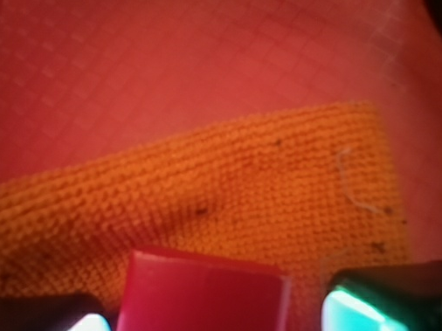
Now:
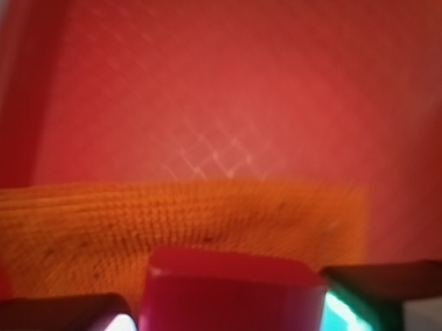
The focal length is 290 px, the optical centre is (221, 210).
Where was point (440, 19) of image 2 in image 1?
out of view
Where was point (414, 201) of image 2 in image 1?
[414, 105]
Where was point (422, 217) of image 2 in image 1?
[430, 121]
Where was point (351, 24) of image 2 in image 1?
out of view
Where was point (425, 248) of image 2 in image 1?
out of view
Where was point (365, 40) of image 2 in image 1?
out of view
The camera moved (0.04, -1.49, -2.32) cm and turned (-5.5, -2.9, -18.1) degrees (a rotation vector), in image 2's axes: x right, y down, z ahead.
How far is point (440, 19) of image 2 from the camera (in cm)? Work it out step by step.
Same point in image 1: out of view, so can't triangulate
Depth by eye ≈ 10.2 cm
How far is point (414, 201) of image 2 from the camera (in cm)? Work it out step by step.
Same point in image 1: (414, 105)
Lens distortion: too large to triangulate
Depth by eye ≈ 9.7 cm
